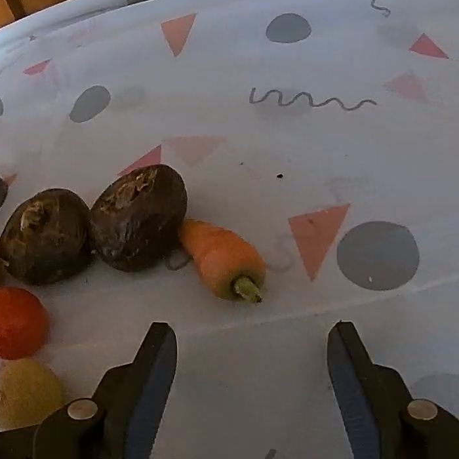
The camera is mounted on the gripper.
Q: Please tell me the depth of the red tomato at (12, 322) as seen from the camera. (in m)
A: 0.125
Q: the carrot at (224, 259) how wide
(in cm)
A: 2.1
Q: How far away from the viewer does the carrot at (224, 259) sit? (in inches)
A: 5.1
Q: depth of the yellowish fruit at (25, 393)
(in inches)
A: 4.2
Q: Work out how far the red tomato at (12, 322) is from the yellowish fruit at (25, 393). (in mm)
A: 29
